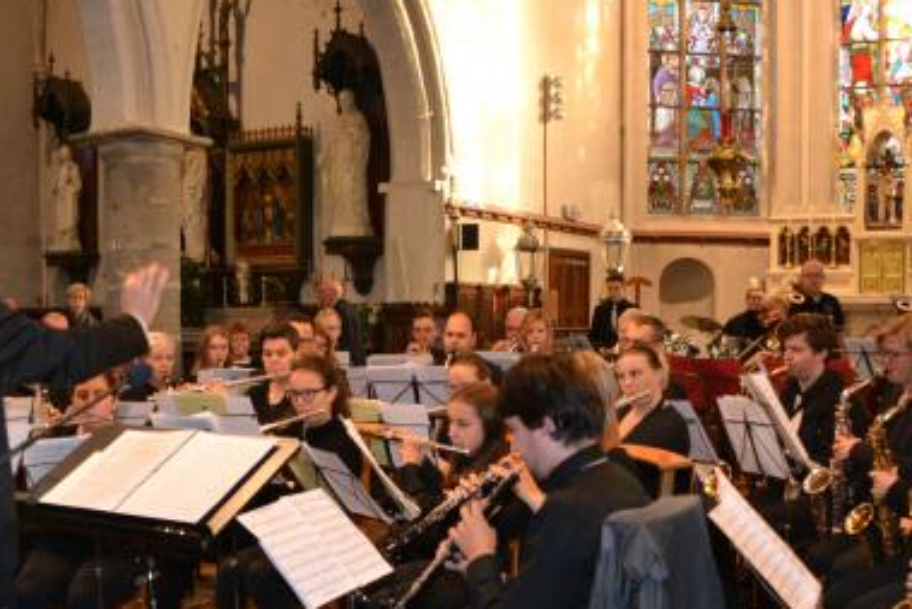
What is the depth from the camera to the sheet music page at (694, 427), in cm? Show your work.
Edge pixels: (677, 399), (707, 462)
Actual size across the view ≈ 31.2 cm
Size in the image = √((707 - 677)² + (462 - 399)²) = 70 px
Focal length ≈ 1360 px
Distance = focal length × actual size / size in the image = 1360 × 31.2 / 70 = 606.2 cm
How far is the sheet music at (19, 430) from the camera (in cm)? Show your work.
Edge pixels: (15, 396), (18, 466)
Actual size across the view ≈ 30.5 cm
Size in the image = √((18 - 15)² + (466 - 396)²) = 70 px
Distance = focal length × actual size / size in the image = 1360 × 30.5 / 70 = 592.6 cm
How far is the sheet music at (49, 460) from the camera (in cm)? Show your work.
Edge pixels: (26, 483), (85, 436)
Actual size across the view ≈ 29.4 cm
Size in the image = √((85 - 26)² + (483 - 436)²) = 75 px
Distance = focal length × actual size / size in the image = 1360 × 29.4 / 75 = 533.1 cm
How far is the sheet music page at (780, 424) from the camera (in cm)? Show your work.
Edge pixels: (749, 371), (812, 470)
Actual size across the view ≈ 46.0 cm
Size in the image = √((812 - 749)² + (470 - 371)²) = 117 px
Distance = focal length × actual size / size in the image = 1360 × 46.0 / 117 = 534.7 cm
